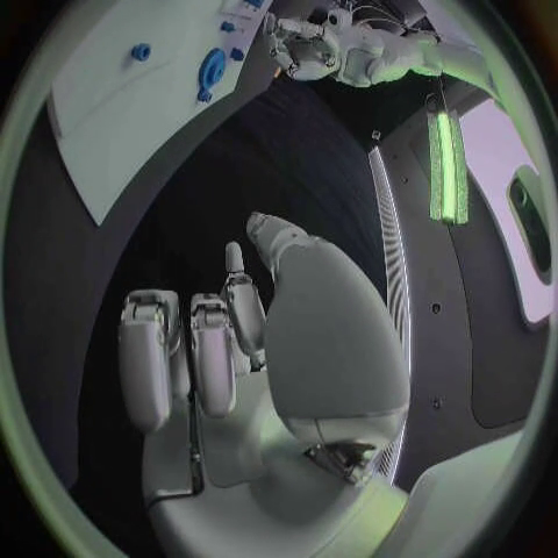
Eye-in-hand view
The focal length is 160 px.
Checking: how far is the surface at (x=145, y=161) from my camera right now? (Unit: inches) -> 6.2in.
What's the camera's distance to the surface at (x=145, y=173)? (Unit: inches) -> 6.9in.
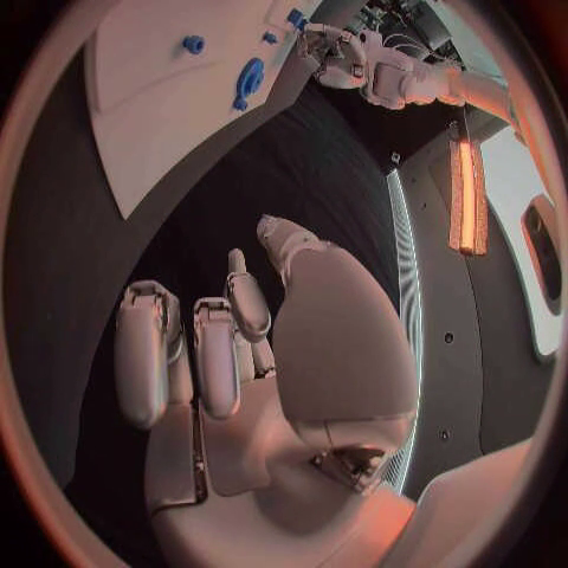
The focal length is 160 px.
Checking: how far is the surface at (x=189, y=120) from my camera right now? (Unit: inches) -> 5.6in.
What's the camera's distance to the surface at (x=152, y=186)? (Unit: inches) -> 5.9in.
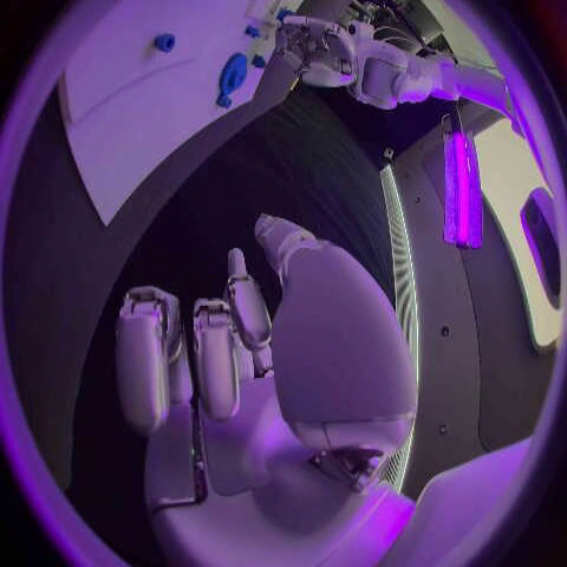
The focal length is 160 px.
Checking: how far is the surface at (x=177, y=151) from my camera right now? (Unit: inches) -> 7.3in.
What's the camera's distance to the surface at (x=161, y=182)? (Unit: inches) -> 7.6in.
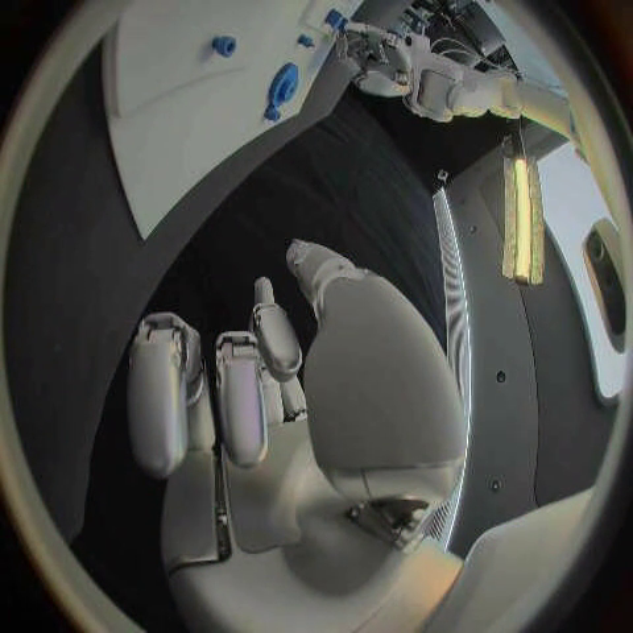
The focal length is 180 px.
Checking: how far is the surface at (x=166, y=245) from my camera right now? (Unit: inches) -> 7.4in.
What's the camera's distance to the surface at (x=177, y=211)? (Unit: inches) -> 6.7in.
